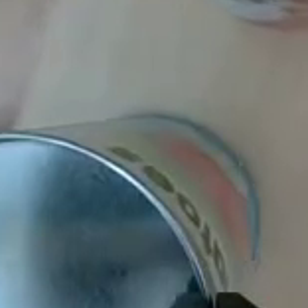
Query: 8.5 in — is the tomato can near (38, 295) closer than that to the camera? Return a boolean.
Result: true
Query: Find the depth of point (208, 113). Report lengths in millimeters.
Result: 254 mm
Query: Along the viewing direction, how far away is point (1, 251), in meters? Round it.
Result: 0.13 m
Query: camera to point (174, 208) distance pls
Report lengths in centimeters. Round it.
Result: 12 cm
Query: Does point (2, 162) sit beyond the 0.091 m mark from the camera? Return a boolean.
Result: true
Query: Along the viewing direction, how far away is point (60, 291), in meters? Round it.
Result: 0.13 m
